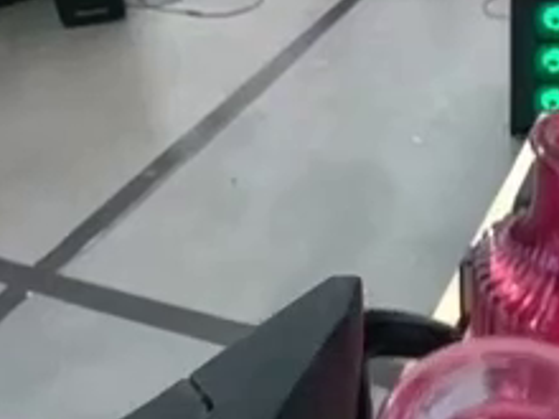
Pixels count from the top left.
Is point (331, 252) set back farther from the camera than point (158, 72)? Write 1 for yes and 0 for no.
0
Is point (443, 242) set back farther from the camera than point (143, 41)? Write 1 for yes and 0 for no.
0
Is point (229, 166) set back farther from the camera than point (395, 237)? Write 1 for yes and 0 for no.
1
